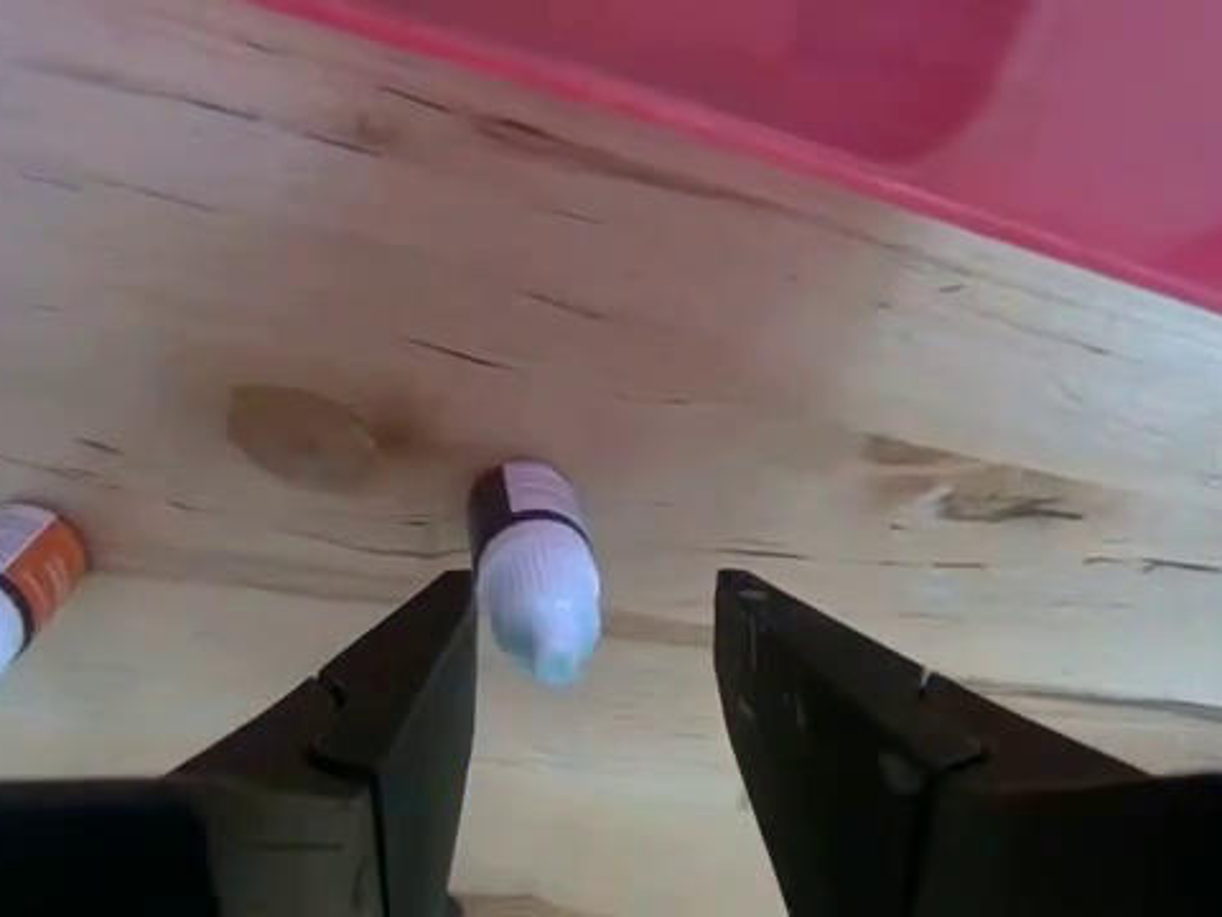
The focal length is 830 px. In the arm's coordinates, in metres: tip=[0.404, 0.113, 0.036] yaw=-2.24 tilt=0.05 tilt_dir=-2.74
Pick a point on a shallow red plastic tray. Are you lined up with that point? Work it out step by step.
Shallow red plastic tray: pixel (1098, 128)
Where the gripper would land: (599, 591)
Error right in the image ≈ 0.085 m
Error up in the image ≈ 0.059 m
Image right, in the arm's axes = (cos(yaw), sin(yaw)) = (cos(-2.24), sin(-2.24)) = (-0.620, -0.784)
Image up, in the arm's axes = (-sin(yaw), cos(yaw)) = (0.784, -0.620)
Move = error right * image right + error up * image up = 0.085 * (-0.620, -0.784) + 0.059 * (0.784, -0.620) = (-0.006, -0.103) m
New position = tip + move = (0.404, 0.113) + (-0.006, -0.103) = (0.398, 0.010) m
Length of the move = sqrt((-0.006)^2 + (-0.103)^2) = 0.103 m
Lined up (within 0.02 m)? 0.103 >= 0.02, so no
